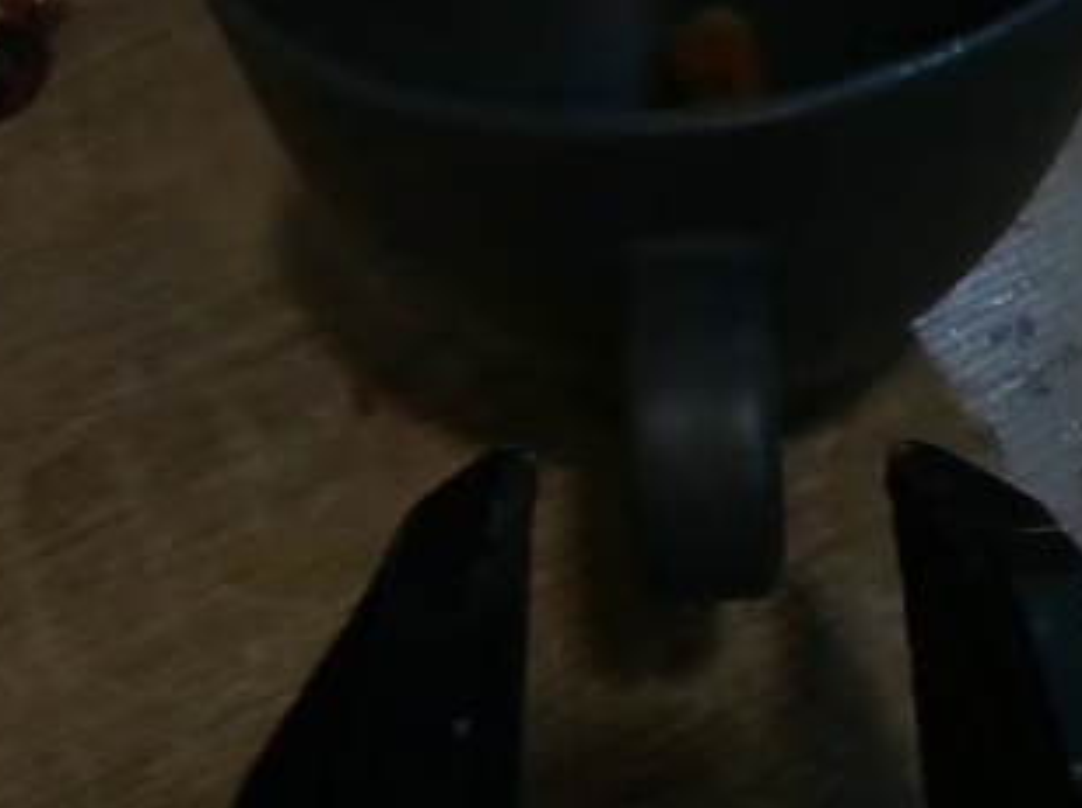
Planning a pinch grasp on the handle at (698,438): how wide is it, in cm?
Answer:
1.2 cm
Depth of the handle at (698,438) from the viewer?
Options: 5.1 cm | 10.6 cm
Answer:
10.6 cm
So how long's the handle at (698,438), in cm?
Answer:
2.9 cm
